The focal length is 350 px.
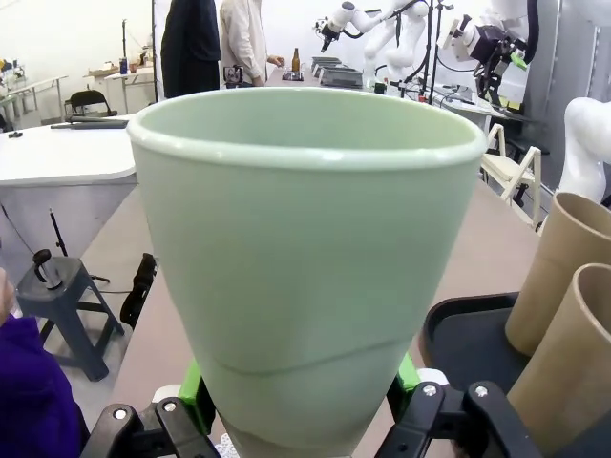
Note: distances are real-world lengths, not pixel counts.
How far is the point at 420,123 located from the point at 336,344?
0.064 metres

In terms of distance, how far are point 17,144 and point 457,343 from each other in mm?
1425

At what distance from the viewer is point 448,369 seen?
287mm

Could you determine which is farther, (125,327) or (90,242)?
(90,242)

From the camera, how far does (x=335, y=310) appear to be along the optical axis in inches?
2.38

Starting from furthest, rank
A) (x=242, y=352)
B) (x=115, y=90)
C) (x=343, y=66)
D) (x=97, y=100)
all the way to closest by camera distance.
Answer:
1. (x=115, y=90)
2. (x=97, y=100)
3. (x=343, y=66)
4. (x=242, y=352)

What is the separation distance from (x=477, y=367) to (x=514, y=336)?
0.194ft

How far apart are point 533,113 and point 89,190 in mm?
4622

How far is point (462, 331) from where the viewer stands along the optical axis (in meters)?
0.327

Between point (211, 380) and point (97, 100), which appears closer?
point (211, 380)

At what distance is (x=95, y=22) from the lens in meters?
3.270

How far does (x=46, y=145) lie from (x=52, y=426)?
97.6 centimetres

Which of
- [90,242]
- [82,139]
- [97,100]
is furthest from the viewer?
[97,100]

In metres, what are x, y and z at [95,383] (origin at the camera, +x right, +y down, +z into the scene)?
(-0.820, 0.593, 1.100)

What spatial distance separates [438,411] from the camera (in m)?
0.086

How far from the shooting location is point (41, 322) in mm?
1191

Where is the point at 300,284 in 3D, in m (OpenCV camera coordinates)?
(-0.001, 0.009, 0.057)

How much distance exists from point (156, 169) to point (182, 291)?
0.026 metres

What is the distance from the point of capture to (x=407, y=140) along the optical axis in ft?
0.314

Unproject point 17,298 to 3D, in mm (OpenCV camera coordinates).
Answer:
(-1018, 233, 909)

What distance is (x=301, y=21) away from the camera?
8.401ft

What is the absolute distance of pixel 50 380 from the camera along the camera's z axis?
0.985ft
